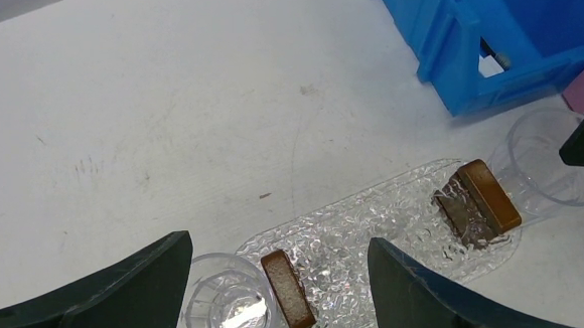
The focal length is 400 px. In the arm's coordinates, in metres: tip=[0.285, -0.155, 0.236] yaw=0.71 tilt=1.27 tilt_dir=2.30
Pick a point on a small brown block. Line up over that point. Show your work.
Small brown block: at (276, 264)
Spot straight below the gripper: (292, 297)
Gap right in the picture ≈ -0.012 m
Gap up in the picture ≈ 0.024 m
Picture right, in the arm's axes = (cos(yaw), sin(yaw)) = (cos(0.71), sin(0.71)) = (0.758, 0.652)
Picture up, in the arm's axes = (-sin(yaw), cos(yaw)) = (-0.652, 0.758)
Move = gap right · picture right + gap up · picture up = -0.012 · (0.758, 0.652) + 0.024 · (-0.652, 0.758) = (-0.025, 0.010) m
Goal = tip + move = (0.285, -0.155) + (-0.025, 0.010) = (0.260, -0.145) m
Distance to move = √((-0.025)² + 0.010²) = 0.027 m
Lined up before the move (within 0.02 m)? 0.027 ≥ 0.02, so no
